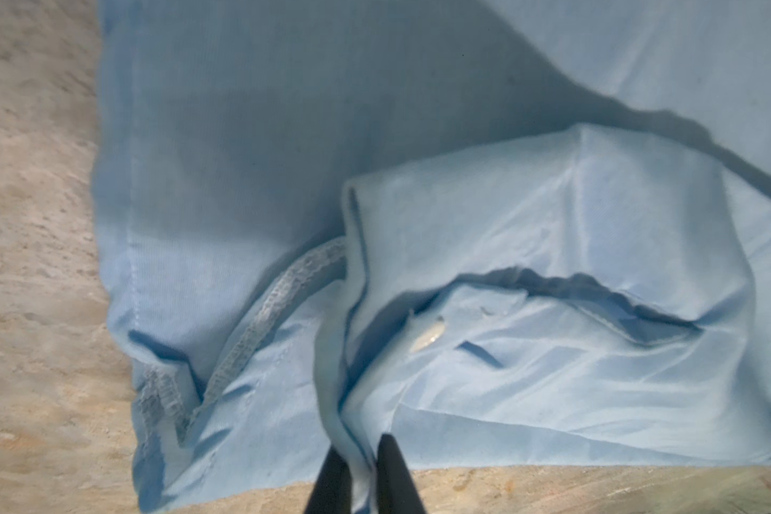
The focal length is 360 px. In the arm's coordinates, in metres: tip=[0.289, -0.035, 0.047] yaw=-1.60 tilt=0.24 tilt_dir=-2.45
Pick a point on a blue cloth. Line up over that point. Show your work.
Blue cloth: pixel (632, 281)
Spot straight below the gripper: (342, 327)
Error right in the picture ≈ 0.092 m
Error up in the picture ≈ 0.020 m
Picture right, in the arm's axes = (cos(yaw), sin(yaw)) = (cos(-1.60), sin(-1.60)) = (-0.029, -1.000)
Picture up, in the arm's axes = (-sin(yaw), cos(yaw)) = (1.000, -0.029)
Move = error right × picture right + error up × picture up = 0.092 × (-0.029, -1.000) + 0.020 × (1.000, -0.029) = (0.017, -0.093) m
New position = tip + move = (0.289, -0.035) + (0.017, -0.093) = (0.306, -0.128) m
Length of the move = √(0.017² + (-0.093)²) = 0.095 m
Lined up to begin with (within 0.02 m)? 0.095 ≥ 0.02, so no
